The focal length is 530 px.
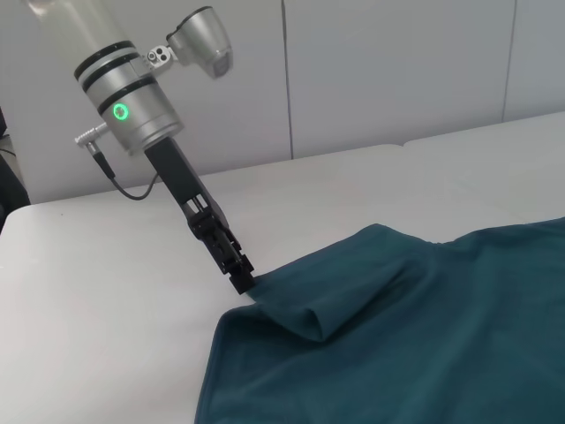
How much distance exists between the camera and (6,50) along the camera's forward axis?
2.272 feet

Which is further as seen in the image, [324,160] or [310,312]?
[324,160]

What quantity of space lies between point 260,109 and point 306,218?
0.766 ft

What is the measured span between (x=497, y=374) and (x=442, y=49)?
1.953 feet

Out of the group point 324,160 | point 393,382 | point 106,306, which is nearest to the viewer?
point 393,382

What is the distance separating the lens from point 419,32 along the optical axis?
0.831m

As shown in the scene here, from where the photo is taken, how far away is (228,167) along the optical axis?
852 mm

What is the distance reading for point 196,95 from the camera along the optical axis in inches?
30.90

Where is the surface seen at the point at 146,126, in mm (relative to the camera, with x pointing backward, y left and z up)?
(-409, 108, 66)

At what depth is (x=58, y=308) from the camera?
53.2 centimetres

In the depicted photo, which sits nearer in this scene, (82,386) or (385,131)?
(82,386)

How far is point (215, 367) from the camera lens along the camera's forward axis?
0.436 m

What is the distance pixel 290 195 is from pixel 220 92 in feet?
0.638

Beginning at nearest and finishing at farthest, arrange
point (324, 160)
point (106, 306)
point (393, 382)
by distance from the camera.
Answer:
point (393, 382), point (106, 306), point (324, 160)

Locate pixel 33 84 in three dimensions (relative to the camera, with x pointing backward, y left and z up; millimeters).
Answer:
(-720, 339, 172)

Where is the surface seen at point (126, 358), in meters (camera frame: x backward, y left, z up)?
(-0.459, 0.138, -0.124)

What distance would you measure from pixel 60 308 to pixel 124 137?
217 millimetres

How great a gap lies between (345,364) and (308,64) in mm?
512

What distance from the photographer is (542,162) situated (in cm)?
77.2

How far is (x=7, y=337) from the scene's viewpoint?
49.6 cm

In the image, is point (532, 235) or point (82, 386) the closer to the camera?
point (82, 386)

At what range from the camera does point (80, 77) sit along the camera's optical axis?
40.1 centimetres

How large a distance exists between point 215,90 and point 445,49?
14.62 inches
